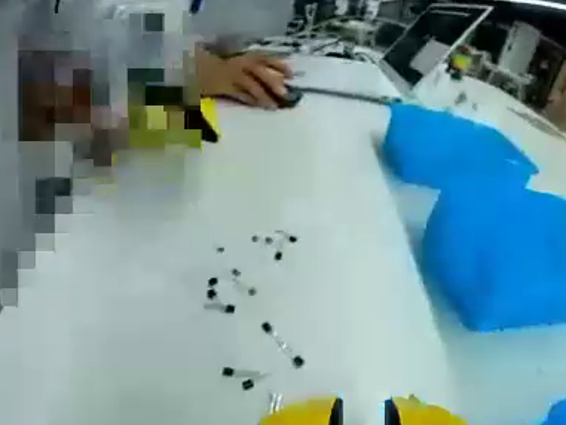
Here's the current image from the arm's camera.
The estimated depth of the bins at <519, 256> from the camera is 151 millimeters.
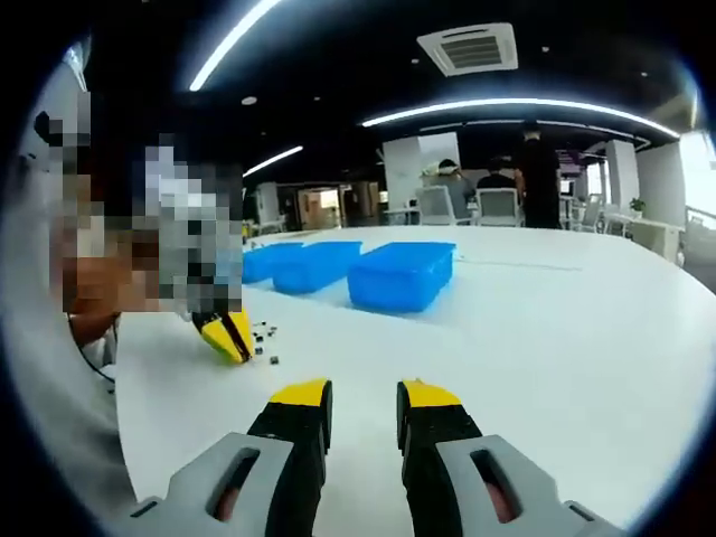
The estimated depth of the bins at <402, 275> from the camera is 267 millimeters.
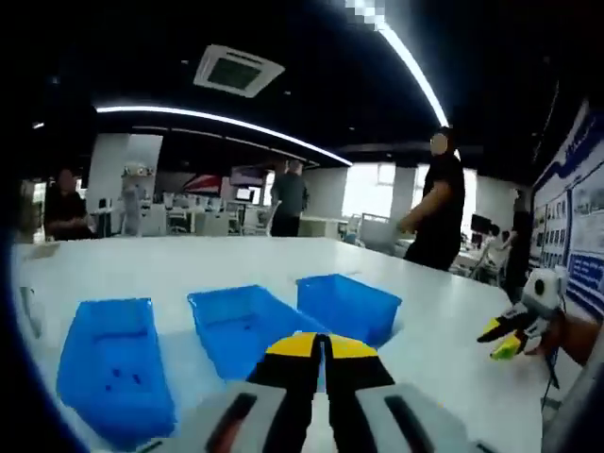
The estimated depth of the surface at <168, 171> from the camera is 3592 millimeters.
